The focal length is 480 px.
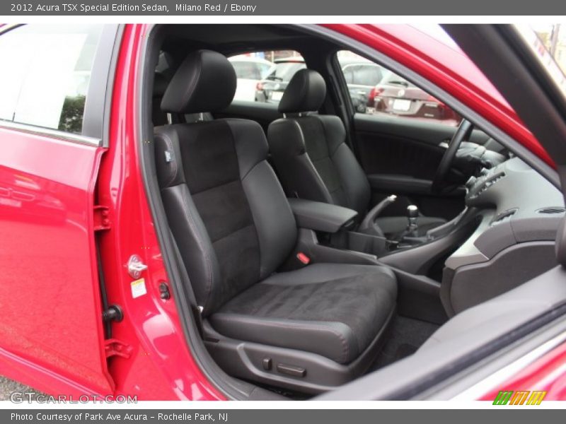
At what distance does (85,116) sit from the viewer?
1.58 metres

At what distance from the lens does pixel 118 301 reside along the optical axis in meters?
1.59

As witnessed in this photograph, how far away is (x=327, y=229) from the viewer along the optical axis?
2602 millimetres

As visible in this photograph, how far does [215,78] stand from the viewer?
1965mm

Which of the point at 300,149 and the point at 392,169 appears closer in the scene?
the point at 300,149

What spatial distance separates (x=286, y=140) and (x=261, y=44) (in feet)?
2.23

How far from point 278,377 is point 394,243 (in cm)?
138

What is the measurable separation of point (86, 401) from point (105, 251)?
1.77 ft

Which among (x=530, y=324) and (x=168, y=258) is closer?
(x=530, y=324)

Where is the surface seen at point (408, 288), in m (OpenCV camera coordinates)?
(0.64, 0.39, 2.44)

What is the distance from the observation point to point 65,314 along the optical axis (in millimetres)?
1603

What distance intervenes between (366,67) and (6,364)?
3322 millimetres

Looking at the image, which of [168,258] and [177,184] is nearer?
[168,258]

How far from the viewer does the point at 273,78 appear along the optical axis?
448 centimetres

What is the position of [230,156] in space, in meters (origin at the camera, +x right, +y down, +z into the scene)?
(-0.25, -0.26, 2.27)

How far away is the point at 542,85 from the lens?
0.92 m

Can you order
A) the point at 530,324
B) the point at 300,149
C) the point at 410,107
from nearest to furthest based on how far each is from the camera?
the point at 530,324
the point at 300,149
the point at 410,107

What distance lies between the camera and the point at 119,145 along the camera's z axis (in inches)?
60.6

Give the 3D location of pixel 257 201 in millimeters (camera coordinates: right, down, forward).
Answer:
(-125, -50, 2332)

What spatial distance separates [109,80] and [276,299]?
3.63ft

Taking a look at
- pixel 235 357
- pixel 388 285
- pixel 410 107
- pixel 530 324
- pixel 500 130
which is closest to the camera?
pixel 530 324

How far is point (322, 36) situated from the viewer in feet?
4.27

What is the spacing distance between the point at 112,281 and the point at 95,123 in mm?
519
